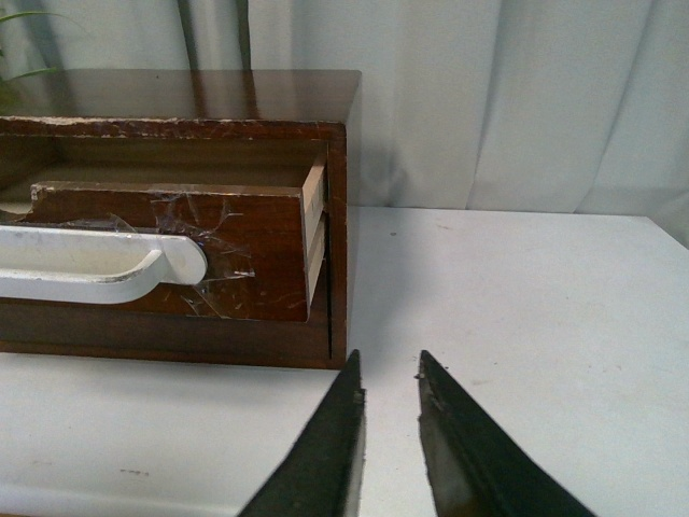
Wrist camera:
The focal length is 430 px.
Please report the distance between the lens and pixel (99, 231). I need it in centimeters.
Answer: Around 22.1 cm.
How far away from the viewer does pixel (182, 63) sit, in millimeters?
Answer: Around 550 mm.
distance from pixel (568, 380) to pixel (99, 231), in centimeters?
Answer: Around 36.8 cm.
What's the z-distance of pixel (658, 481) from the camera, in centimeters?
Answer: Around 28.6 cm.
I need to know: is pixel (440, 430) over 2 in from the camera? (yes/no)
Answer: Yes.
